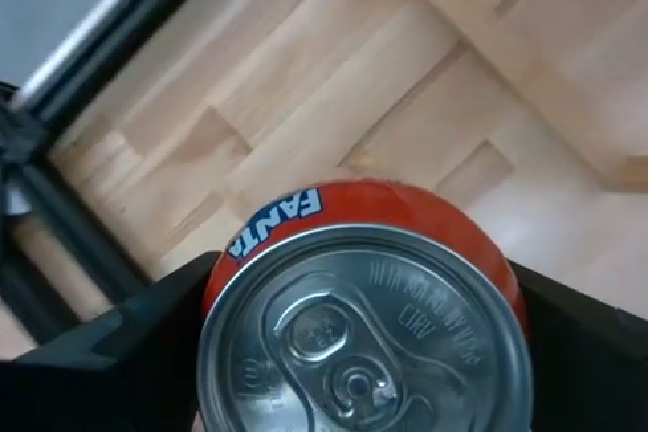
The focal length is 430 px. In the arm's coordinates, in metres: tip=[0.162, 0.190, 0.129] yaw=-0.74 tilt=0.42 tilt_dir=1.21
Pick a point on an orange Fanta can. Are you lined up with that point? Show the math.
Orange Fanta can: pixel (365, 339)
Where the gripper would land: (352, 272)
Gap right in the picture: about 0.005 m
Gap up in the picture: about -0.007 m
Picture right, in the arm's axes = (cos(yaw), sin(yaw)) = (cos(-0.74), sin(-0.74)) = (0.738, -0.674)
Picture up, in the arm's axes = (-sin(yaw), cos(yaw)) = (0.674, 0.738)
Move = gap right * picture right + gap up * picture up = 0.005 * (0.738, -0.674) + (-0.007) * (0.674, 0.738) = (-0.001, -0.009) m
Goal = tip + move = (0.162, 0.190) + (-0.001, -0.009) = (0.161, 0.181) m
Length of the move = sqrt((-0.001)^2 + (-0.009)^2) = 0.009 m
Lined up (within 0.02 m)? 0.009 < 0.02, so yes
